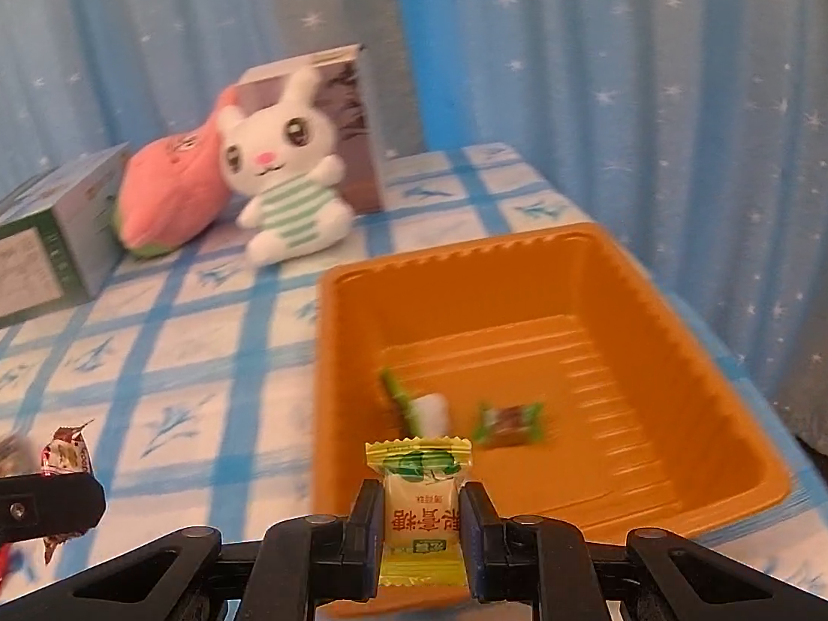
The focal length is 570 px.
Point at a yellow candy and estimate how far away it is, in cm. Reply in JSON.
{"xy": [421, 503], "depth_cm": 14.2}
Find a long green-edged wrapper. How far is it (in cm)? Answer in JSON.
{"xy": [401, 402], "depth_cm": 34.3}
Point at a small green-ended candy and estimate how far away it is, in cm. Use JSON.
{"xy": [510, 422], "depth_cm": 33.9}
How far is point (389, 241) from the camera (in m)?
0.57
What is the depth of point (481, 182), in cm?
66.9
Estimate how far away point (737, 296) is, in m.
0.91
